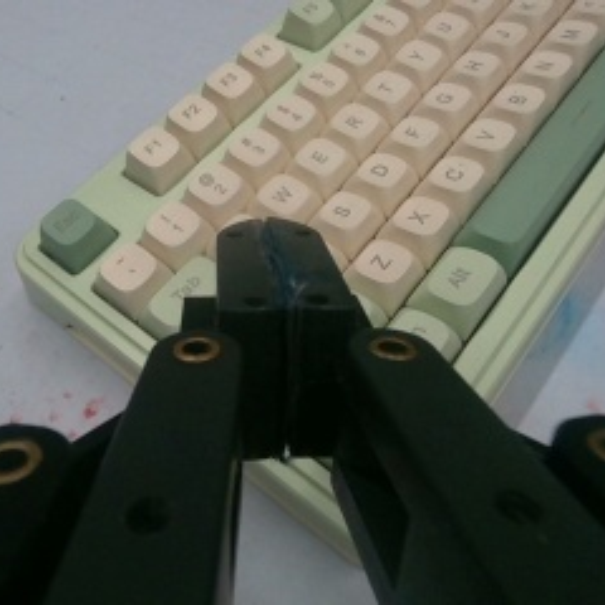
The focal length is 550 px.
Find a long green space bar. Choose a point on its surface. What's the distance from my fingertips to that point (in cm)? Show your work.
Where the fingertips would meet: at (259, 279), depth ~ 10.8 cm
Long green space bar: at (502, 230), depth ~ 14.6 cm
Forward = object depth - fingertip depth = 14.6 - 10.8 = 3.8 cm
Right of the fingertips ~ 6.7 cm
Down from the fingertips ~ -1.5 cm
Straight-line distance = sqrt(forward**2 + right**2 + down**2) = sqrt(3.8**2 + 6.7**2 + (-1.5)**2) = 7.8 cm
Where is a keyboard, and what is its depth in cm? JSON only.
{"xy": [432, 127], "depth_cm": 16.9}
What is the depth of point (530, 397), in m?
0.15
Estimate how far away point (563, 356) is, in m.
0.15
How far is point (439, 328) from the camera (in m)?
0.13
